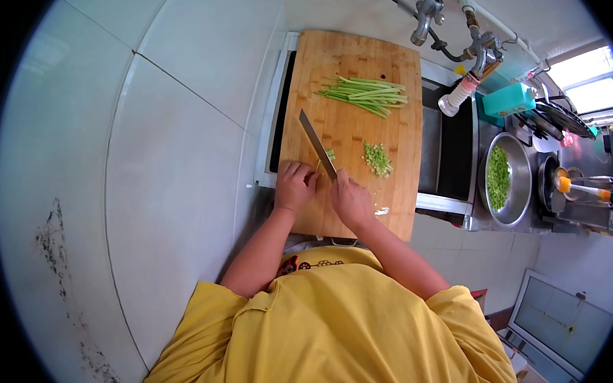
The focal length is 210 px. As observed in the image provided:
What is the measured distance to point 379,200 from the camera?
50.8 centimetres

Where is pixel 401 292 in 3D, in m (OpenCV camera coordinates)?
(0.125, 0.135, 0.238)

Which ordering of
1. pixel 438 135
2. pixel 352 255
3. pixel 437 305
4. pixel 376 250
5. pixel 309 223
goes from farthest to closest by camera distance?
pixel 438 135, pixel 309 223, pixel 352 255, pixel 376 250, pixel 437 305

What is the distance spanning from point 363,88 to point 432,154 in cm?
42.4

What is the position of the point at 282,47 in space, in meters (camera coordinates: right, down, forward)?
(-0.074, -0.408, 0.500)

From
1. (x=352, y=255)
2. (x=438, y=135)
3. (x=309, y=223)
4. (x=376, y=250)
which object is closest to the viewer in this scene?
(x=376, y=250)

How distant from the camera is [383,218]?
505mm

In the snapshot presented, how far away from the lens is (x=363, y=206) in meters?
0.382

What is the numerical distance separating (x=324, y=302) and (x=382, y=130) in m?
0.418

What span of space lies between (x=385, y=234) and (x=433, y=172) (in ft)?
1.666

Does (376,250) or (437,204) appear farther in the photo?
(437,204)

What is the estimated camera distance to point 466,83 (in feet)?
0.852

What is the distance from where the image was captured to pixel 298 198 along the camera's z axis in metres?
0.436

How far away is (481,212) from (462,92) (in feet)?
1.485

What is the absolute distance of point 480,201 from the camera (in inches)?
20.35

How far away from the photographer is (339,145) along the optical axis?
498 mm

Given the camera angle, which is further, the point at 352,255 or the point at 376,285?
the point at 352,255

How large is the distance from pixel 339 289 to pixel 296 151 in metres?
0.330

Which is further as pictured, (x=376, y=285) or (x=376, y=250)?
(x=376, y=250)

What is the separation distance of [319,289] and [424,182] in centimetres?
62.7

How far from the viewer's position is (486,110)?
1.587 ft

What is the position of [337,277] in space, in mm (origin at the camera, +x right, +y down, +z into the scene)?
(47, 137, 316)

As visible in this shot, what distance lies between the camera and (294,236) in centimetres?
60.2
